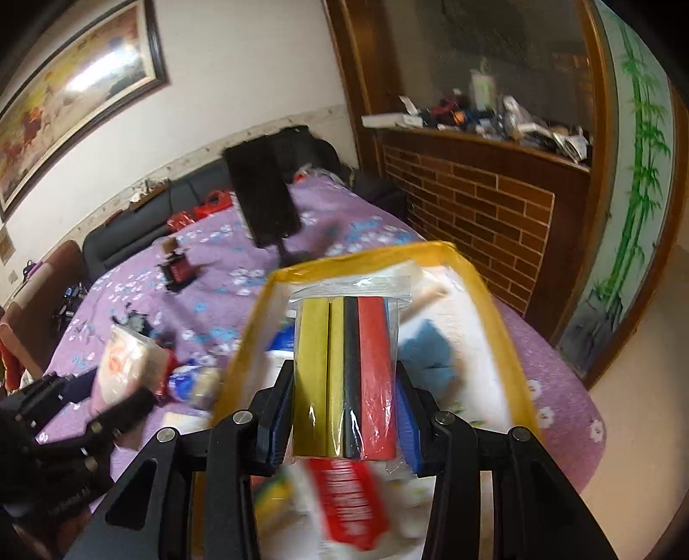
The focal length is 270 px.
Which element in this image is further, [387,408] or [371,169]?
[371,169]

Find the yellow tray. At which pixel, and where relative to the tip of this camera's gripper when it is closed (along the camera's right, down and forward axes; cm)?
[512, 357], offset (12.5, 0.7, 3.1)

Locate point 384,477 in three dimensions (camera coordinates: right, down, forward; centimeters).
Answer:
(2.7, 10.6, 12.9)

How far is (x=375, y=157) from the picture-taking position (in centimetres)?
146.3

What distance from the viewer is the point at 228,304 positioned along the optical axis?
367mm

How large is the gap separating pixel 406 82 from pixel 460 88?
0.441 metres

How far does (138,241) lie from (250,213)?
146.0 cm

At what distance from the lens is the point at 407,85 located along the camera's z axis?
107.8 centimetres

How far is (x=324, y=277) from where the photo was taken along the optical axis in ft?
1.073

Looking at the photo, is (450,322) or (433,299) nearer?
(450,322)

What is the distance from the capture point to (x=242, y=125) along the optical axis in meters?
1.408

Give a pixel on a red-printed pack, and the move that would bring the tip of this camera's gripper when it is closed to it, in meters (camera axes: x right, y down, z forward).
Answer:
(344,496), offset (0.002, 0.078, -0.007)

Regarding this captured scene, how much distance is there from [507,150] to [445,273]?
2.105ft

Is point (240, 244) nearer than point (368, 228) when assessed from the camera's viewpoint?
No

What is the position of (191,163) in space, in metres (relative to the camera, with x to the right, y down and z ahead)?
(-0.992, -0.901, 1.404)

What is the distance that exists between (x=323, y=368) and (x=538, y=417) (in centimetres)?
19.0

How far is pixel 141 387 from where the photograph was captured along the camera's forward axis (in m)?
0.126

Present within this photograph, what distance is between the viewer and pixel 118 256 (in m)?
1.231

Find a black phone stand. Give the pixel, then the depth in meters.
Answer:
(265,203), 0.347 meters

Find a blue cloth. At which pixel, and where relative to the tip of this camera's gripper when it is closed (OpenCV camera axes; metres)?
[430,354], offset (0.065, 0.005, 0.054)

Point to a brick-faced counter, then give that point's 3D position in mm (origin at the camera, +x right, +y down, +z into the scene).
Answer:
(474,203), at (487, -341, 829)

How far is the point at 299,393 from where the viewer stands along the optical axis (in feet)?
0.340
